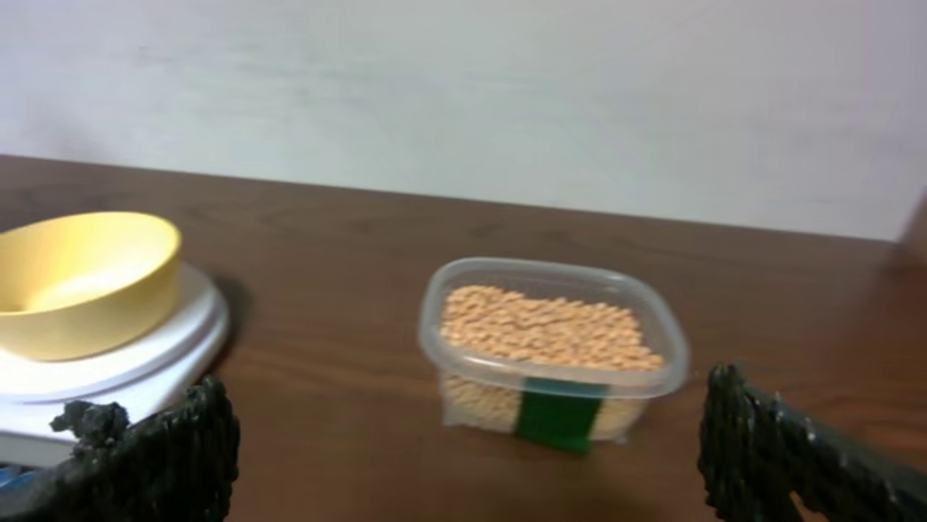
The pale yellow bowl at x=89, y=263 lies to the gripper's left.
Taken left-right from the claw, the white scale at x=139, y=376 is located 0.194 m to the left.
Measured along the approach axis, the fingertips are short of the pale yellow bowl at x=89, y=263 by 0.228 m.
The forward distance from the fingertips along the gripper's pointing direction to the white scale at x=139, y=376 is 0.153 m.
